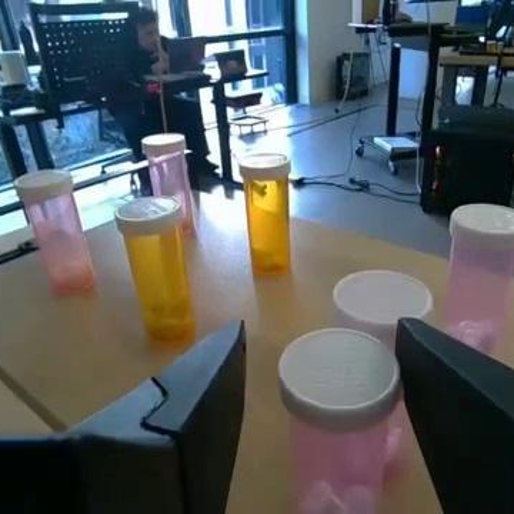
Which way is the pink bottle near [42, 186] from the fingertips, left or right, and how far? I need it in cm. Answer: left 12.7 cm
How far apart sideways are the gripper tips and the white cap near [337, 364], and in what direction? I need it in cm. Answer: right 0.1 cm
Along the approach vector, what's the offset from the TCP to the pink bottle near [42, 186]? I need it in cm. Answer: 12.1 cm
